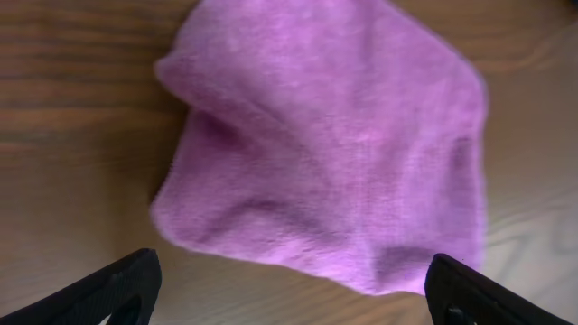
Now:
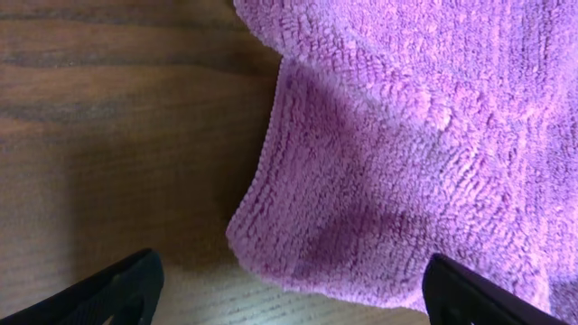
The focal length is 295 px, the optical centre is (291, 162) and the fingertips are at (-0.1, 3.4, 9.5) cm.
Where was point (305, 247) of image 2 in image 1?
[205, 223]
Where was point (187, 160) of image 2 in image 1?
[124, 167]
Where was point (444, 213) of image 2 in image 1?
[300, 198]
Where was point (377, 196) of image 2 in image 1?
[255, 190]
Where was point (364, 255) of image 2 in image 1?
[245, 226]
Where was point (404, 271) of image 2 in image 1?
[270, 234]
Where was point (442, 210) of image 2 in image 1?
[299, 197]
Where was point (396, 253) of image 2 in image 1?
[266, 223]
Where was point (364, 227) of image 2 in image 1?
[245, 208]
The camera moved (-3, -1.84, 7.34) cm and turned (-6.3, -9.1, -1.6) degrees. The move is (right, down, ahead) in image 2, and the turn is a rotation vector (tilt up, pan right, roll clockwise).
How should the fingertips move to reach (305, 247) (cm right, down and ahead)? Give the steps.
Match in image 1: (205, 223)
Lens distortion: small
Corrected for the turn = (205, 223) rotated by (6.3, 9.1, 1.6) degrees = (254, 187)
Parallax in y = 187 − 247 = -60 px
Pixels from centre = 187 − 162 = 25 px
Depth = (focal length × move down − pixels from centre × move ahead) ÷ parallax = (295 × (-1.84) − 25 × 7.34) ÷ (-60) = (-542.8 − 183.5) ÷ (-60) = -726.3 ÷ (-60) = 12.1 cm
Right of the camera = (x − centre x) × depth ÷ focal length = (305 − 291) × 12.1 ÷ 295 = 0.6 cm
Down from the camera = (y − centre y) × depth ÷ focal length = (247 − 162) × 12.1 ÷ 295 = 3.5 cm
From the fingertips = (right, down, depth) − fingertips = (0.6, 3.5, 12.1) − (-0.1, 3.4, 9.5) = (0.7, 0.1, 2.6) cm
Would the fingertips close on that exact spot? no
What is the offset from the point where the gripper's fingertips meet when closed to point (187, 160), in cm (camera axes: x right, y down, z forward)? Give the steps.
Match in image 1: (124, 167)
Lens distortion: small
Corrected for the turn = (124, 167) rotated by (6.3, 9.1, 1.6) degrees = (181, 131)
Parallax in y = 131 − 160 = -29 px
Pixels from centre = 131 − 162 = -31 px
Depth = (focal length × move down − pixels from centre × move ahead) ÷ parallax = (295 × (-1.84) − (-31) × 7.34) ÷ (-29) = (-542.8 − (-227.54)) ÷ (-29) = -315.26 ÷ (-29) = 10.9 cm
Right of the camera = (x − centre x) × depth ÷ focal length = (187 − 291) × 10.9 ÷ 295 = -3.8 cm
Down from the camera = (y − centre y) × depth ÷ focal length = (160 − 162) × 10.9 ÷ 295 = -0.1 cm
From the fingertips = (right, down, depth) − fingertips = (-3.8, -0.1, 10.9) − (-0.1, 3.4, 9.5) = (-3.7, -3.5, 1.4) cm
Would the fingertips close on that exact spot? no
